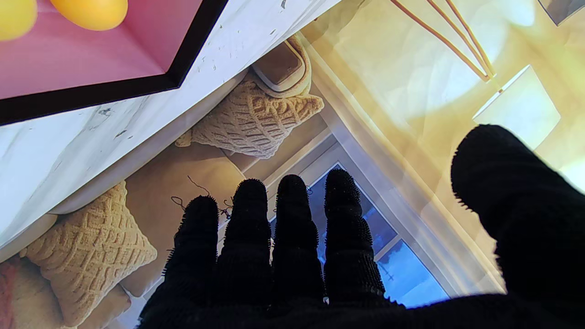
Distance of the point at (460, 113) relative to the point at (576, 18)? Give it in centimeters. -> 51.1 cm
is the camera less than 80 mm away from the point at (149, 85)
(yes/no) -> No
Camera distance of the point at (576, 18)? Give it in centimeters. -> 68.9 cm
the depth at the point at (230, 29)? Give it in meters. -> 0.327 m
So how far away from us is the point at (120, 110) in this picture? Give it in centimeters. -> 30.7 cm
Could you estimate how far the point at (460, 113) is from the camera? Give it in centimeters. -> 60.1 cm
